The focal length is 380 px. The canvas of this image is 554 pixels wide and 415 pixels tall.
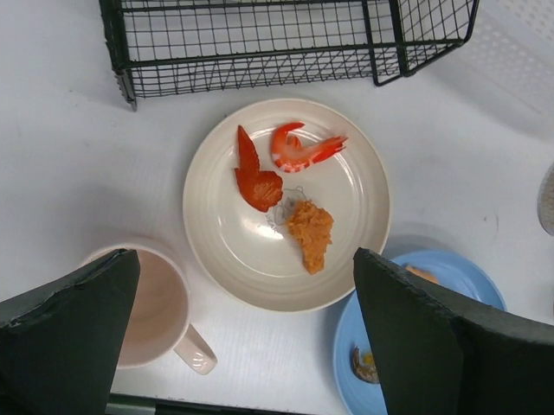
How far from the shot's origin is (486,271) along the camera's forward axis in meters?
0.432

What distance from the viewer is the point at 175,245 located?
0.345 metres

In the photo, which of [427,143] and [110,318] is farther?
[427,143]

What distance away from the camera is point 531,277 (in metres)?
0.447

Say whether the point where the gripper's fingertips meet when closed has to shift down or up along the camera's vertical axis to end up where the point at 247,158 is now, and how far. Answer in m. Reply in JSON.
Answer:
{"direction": "up", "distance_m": 0.065}

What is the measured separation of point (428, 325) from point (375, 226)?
0.969ft

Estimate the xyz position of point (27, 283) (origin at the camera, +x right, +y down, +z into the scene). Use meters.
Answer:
(-0.220, 0.067, 0.311)

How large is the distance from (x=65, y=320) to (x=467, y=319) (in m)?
0.091

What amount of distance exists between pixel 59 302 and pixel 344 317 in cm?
32.0

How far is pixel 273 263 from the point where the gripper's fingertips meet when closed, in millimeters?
217

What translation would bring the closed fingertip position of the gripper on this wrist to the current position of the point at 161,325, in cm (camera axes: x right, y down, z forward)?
(-7.8, 7.2, 13.8)

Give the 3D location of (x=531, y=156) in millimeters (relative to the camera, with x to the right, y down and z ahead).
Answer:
(291, -59, 450)

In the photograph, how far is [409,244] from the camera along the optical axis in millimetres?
408

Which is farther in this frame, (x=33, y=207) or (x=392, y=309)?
(x=33, y=207)

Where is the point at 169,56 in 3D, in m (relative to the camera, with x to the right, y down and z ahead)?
(-0.101, -0.141, 0.344)

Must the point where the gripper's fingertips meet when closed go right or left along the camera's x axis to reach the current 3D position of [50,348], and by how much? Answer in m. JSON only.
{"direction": "left", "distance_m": 0.038}

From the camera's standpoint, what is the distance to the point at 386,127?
0.402 meters

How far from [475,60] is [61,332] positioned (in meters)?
0.450

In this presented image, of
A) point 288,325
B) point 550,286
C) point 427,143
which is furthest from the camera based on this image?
point 550,286

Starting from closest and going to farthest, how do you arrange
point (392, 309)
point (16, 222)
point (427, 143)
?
point (392, 309), point (16, 222), point (427, 143)

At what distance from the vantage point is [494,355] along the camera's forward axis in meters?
0.066

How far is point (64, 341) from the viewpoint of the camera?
8.6 cm

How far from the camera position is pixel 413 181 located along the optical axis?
410mm

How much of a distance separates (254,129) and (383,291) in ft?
0.871

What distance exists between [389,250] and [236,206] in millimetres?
169

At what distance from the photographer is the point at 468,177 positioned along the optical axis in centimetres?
42.8

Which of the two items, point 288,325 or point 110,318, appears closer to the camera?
point 110,318
